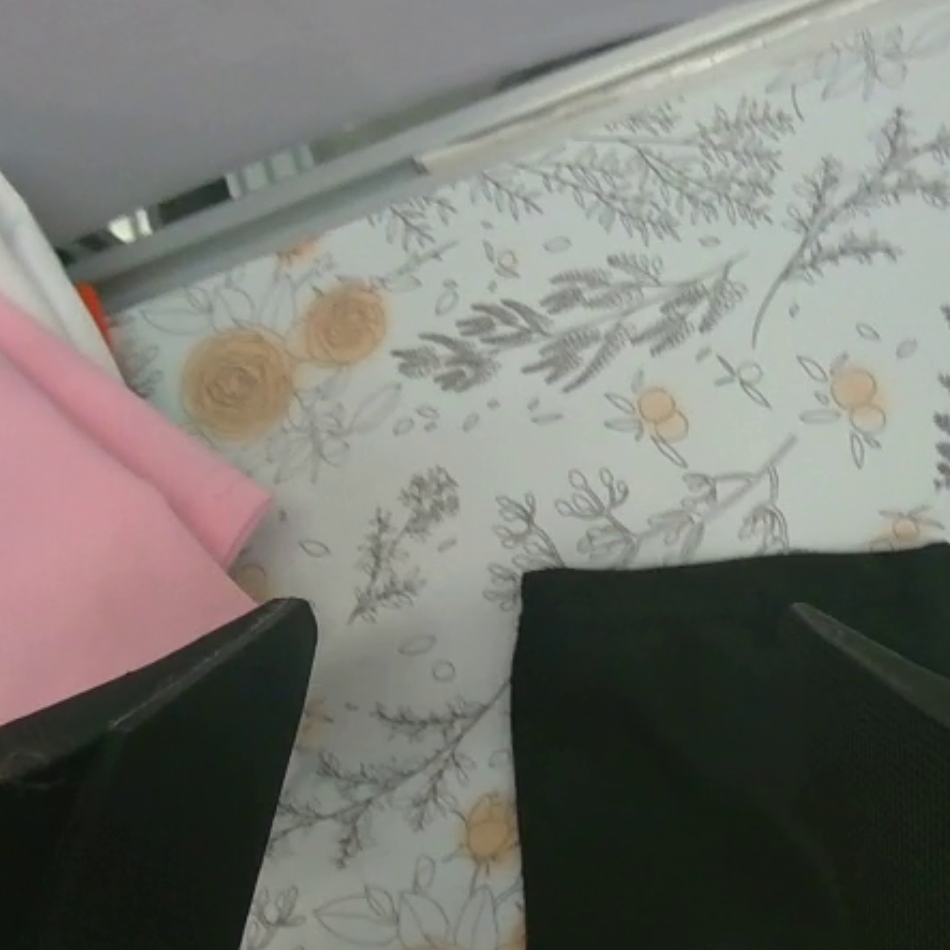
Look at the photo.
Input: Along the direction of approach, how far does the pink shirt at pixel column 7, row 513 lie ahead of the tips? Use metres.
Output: ~0.045 m.
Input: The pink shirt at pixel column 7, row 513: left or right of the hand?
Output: Left.
